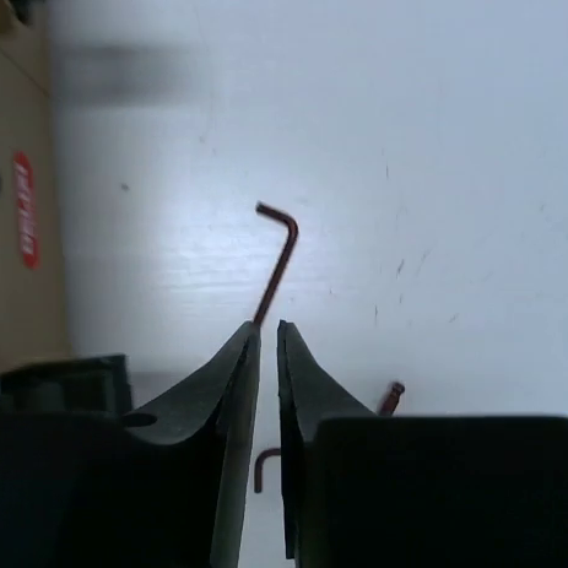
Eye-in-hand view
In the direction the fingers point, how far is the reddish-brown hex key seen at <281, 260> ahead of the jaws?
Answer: ~17.6 centimeters
